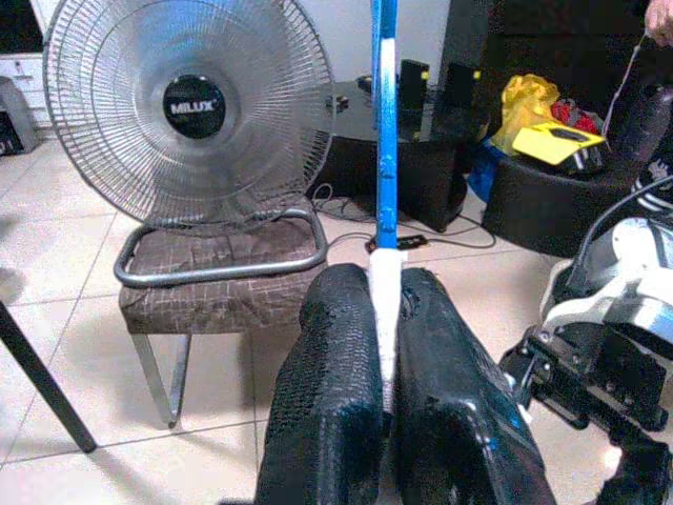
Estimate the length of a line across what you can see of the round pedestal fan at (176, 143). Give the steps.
Real size ≈ 45.8 cm
Edge pixels: (62, 143), (329, 143)
Size in pixels = 329 - 62 = 267 px
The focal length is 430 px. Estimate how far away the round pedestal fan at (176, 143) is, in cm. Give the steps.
Depth = focal length · real size / size in pixels = 430 · 45.8 / 267 = 73.8 cm
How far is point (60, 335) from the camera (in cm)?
119.8
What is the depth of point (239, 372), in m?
1.131
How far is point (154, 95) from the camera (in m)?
0.682
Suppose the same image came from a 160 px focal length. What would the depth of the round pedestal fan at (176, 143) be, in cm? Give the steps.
Depth = focal length · real size / size in pixels = 160 · 45.8 / 267 = 27.4 cm
